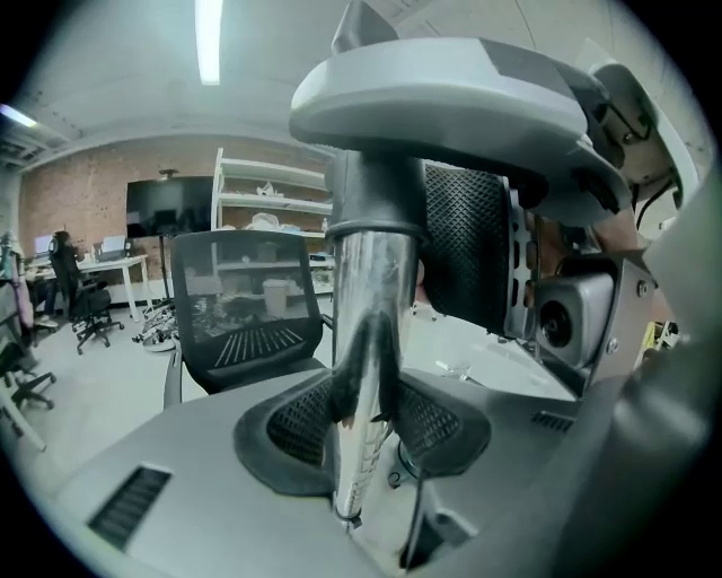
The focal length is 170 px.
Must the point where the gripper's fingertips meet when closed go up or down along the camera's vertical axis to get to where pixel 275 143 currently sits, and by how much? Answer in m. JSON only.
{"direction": "up", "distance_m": 2.539}

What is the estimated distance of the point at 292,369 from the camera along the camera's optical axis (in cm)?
64.4

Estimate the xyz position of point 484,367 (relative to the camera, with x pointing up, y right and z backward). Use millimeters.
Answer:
(-692, 1063, -1188)

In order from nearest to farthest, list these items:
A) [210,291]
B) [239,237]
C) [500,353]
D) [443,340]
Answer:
[210,291]
[239,237]
[500,353]
[443,340]

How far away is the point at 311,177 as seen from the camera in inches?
92.01

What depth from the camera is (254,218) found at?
202.6 centimetres

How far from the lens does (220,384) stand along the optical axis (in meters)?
0.46

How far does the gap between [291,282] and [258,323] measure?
198 mm

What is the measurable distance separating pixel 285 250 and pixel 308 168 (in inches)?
118.54

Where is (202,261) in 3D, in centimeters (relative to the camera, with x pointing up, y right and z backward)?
(8.2, -51.4, -44.3)

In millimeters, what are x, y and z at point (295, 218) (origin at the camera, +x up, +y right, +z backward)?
(1220, -1158, -2858)

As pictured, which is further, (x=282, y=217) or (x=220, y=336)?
(x=282, y=217)

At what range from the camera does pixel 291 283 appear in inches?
25.64

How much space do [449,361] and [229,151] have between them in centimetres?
419.5

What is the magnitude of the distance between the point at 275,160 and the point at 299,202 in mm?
1139

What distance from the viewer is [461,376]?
4.258ft

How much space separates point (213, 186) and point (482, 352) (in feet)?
10.96

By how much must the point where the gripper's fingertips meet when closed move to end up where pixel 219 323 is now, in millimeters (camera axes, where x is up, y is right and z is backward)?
(-68, -463, -350)

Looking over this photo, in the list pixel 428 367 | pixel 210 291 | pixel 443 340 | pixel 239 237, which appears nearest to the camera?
pixel 210 291

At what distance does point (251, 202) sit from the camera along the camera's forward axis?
2.14m

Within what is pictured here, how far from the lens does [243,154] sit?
2.06 metres

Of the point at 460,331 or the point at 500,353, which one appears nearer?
the point at 500,353

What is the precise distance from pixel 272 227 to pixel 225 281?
2.06m

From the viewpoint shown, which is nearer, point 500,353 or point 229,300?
point 229,300

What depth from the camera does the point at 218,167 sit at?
1.47 meters

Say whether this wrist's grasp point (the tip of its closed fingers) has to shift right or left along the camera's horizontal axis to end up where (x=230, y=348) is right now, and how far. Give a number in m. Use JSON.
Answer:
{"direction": "left", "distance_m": 0.440}

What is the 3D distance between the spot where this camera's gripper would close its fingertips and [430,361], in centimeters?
173.3
